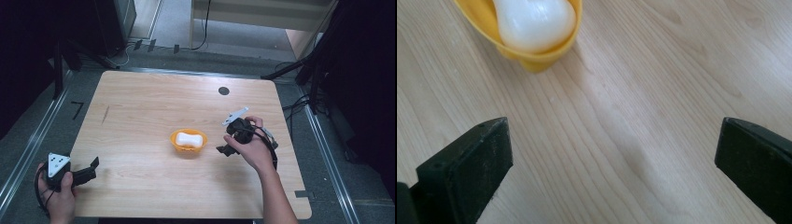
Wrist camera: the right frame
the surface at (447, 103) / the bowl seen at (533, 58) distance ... 9.6 cm
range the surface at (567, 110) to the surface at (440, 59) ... 11.8 cm
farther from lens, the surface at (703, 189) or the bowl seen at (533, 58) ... the surface at (703, 189)
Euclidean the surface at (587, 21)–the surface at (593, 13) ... 1.0 cm
